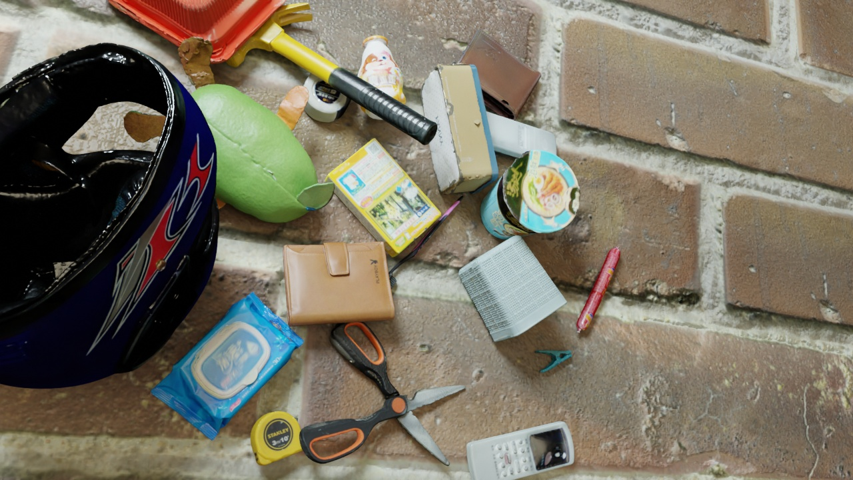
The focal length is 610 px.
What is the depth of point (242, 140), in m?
0.700
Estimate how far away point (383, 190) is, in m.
0.804
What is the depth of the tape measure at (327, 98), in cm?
82.6
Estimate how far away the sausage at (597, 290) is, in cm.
90.2
